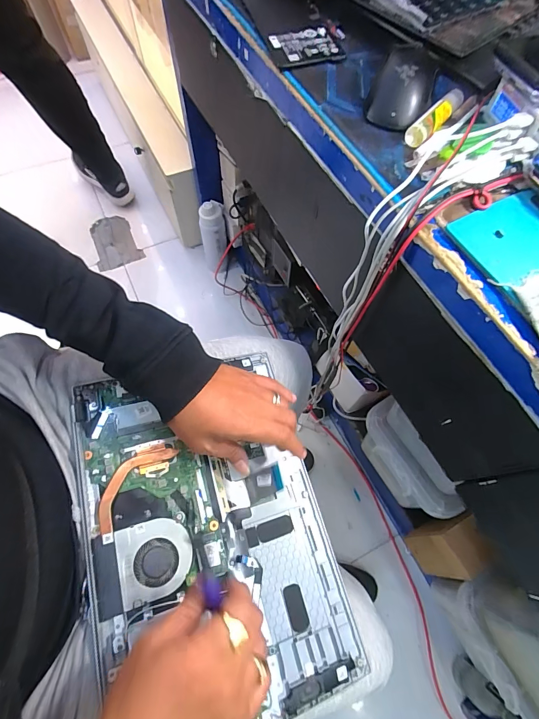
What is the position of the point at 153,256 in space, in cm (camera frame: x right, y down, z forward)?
(-43.2, -38.2, 129.6)

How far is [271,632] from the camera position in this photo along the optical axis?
342 millimetres

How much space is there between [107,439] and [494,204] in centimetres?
45.3

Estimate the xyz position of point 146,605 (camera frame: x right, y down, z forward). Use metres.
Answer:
(-0.116, 0.231, 0.328)

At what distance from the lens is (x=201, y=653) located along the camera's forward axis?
0.228 meters

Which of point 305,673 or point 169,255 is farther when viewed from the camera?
point 169,255

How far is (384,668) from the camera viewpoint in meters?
0.363

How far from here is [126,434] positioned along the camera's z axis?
1.271ft

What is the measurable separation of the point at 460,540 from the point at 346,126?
0.681 meters

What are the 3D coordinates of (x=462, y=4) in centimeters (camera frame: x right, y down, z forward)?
(22.9, -42.3, 41.4)

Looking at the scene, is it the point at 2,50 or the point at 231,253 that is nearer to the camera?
the point at 2,50

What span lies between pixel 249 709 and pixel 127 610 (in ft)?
0.461

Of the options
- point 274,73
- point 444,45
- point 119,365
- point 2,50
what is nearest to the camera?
point 119,365

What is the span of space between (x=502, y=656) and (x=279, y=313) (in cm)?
88.9

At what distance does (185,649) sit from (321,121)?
0.495 metres

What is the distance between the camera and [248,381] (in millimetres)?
354

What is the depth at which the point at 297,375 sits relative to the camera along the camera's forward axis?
1.591 ft

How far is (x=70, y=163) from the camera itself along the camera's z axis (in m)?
1.330

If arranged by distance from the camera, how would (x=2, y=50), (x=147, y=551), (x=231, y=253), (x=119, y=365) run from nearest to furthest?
1. (x=119, y=365)
2. (x=147, y=551)
3. (x=2, y=50)
4. (x=231, y=253)

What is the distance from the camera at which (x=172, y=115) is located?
3.925 feet

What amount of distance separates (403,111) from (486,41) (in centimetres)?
15.1

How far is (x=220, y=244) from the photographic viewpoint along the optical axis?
1120mm
